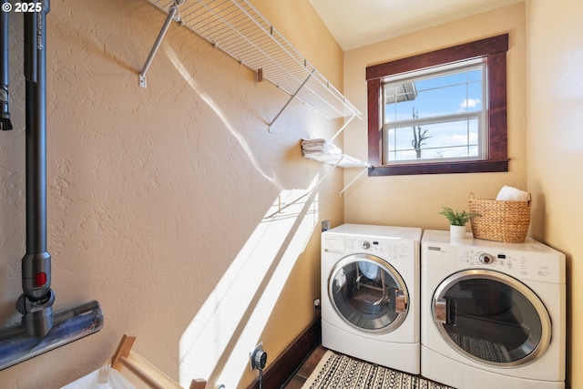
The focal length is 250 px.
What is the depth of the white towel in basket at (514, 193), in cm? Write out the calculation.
Edge pixels: (496, 195), (529, 196)
True span ≈ 22.3 cm
Apparent span = √((529 - 496)² + (196 - 195)²) = 33 px
Distance from the camera = focal length × true span / apparent span = 250 × 22.3 / 33 = 168.9 cm
